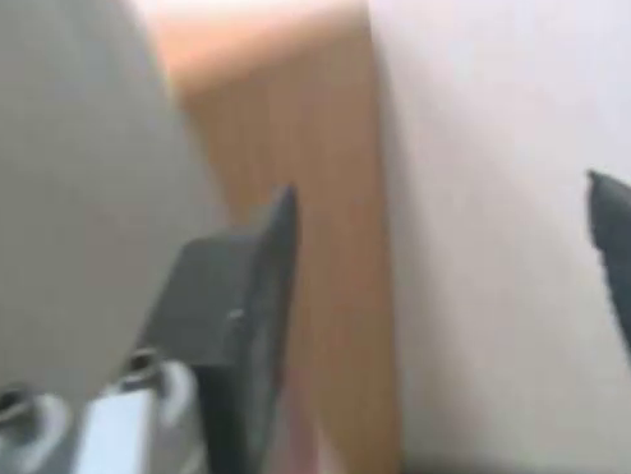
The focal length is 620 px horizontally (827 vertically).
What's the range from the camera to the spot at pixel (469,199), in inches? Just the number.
24.3
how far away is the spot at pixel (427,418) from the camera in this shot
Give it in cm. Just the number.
70.3
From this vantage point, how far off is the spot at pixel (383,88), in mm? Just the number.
620
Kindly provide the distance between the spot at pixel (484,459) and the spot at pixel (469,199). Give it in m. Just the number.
0.232
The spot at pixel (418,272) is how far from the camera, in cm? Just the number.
65.8
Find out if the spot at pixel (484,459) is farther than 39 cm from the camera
Yes
